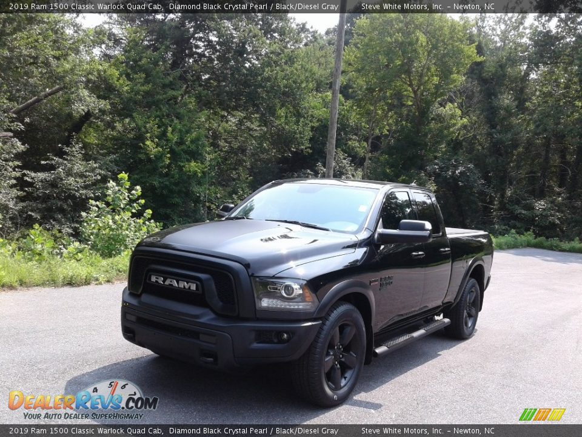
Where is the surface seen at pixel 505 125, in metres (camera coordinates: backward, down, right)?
(-35.81, -6.35, 14.77)

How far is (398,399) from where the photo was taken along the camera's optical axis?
461cm

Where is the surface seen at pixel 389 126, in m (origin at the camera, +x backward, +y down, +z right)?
(-39.97, -7.04, 7.55)

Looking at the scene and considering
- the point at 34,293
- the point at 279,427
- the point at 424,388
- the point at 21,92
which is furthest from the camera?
the point at 21,92

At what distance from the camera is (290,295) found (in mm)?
3895

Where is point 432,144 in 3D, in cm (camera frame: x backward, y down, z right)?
(-3766, -532, 1023)

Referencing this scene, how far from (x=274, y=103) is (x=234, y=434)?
1260 inches

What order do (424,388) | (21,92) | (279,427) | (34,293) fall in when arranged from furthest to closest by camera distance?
(21,92)
(34,293)
(424,388)
(279,427)

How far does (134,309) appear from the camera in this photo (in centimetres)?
424

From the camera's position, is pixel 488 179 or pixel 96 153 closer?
pixel 96 153

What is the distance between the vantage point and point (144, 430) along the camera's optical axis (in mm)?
3662

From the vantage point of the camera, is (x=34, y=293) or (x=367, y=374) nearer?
(x=367, y=374)

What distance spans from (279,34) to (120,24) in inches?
397

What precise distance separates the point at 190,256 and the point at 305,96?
32363 millimetres

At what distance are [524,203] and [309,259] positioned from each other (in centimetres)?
3229

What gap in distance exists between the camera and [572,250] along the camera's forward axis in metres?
24.2

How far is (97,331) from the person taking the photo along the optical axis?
5910mm

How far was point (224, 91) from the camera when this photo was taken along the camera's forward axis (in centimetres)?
3378

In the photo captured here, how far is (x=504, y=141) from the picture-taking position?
115 feet

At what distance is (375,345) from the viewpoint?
509cm

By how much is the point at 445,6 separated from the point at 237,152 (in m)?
17.8

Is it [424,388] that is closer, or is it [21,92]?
[424,388]

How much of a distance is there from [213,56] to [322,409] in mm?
32313
